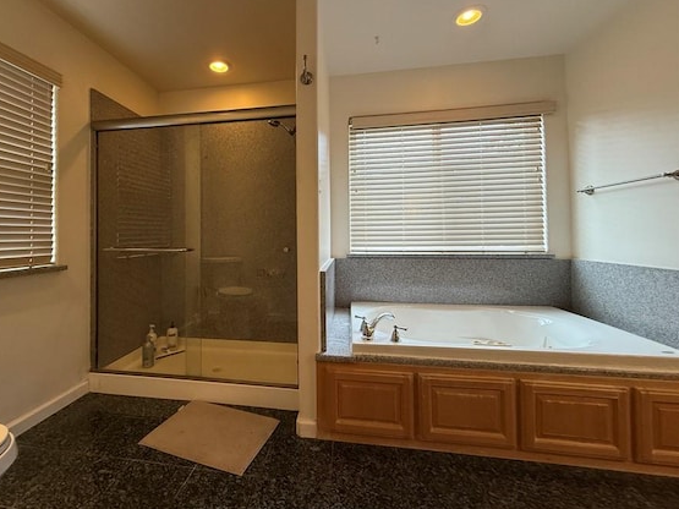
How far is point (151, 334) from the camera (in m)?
2.618
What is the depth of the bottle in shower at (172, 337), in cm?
269.1
